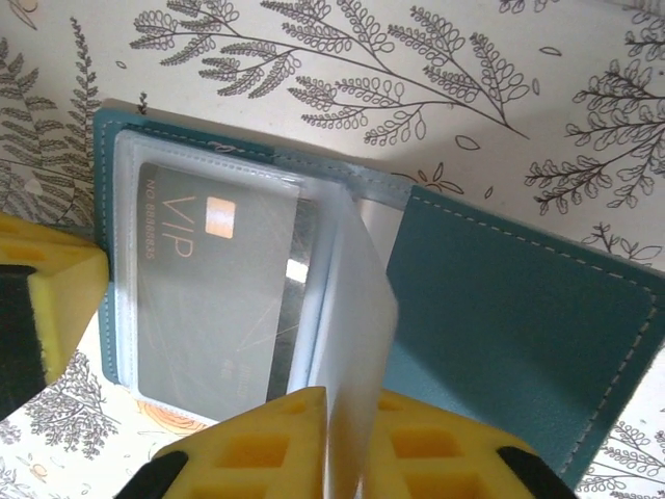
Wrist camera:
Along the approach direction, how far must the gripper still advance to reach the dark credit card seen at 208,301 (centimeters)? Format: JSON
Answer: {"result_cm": 3.9}
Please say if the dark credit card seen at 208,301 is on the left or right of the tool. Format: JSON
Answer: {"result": "left"}
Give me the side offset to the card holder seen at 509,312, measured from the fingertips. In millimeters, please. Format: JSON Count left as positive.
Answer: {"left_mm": -37}
